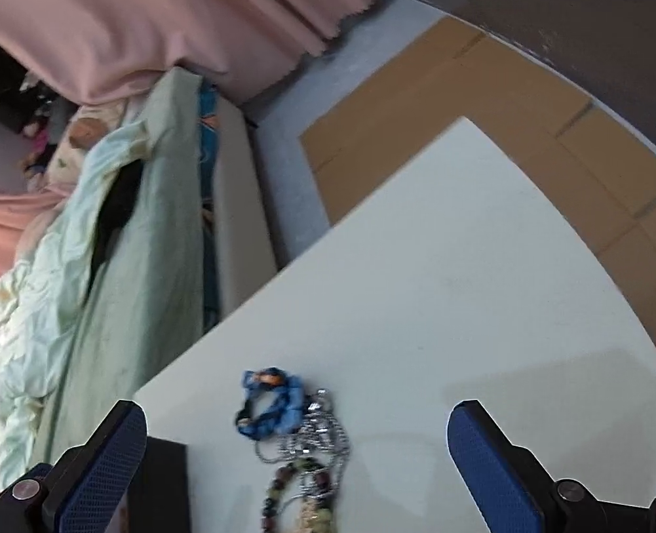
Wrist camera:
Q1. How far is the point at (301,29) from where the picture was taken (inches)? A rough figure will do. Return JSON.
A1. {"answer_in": 53}

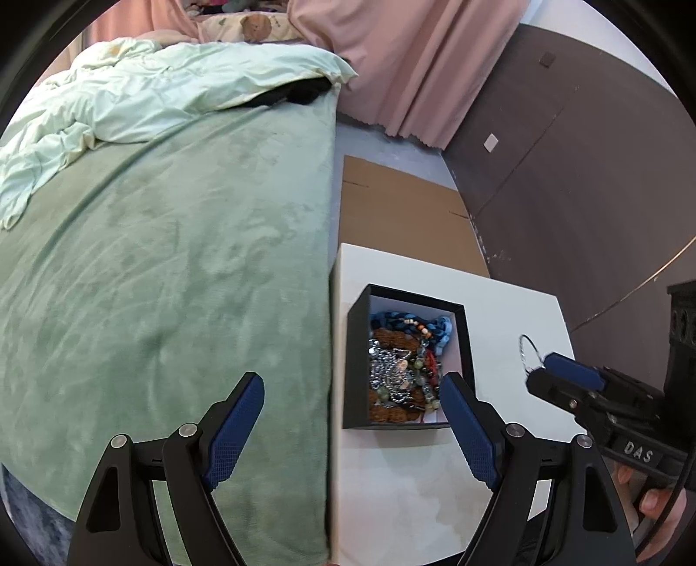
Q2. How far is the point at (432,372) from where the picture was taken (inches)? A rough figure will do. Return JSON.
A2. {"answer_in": 9}

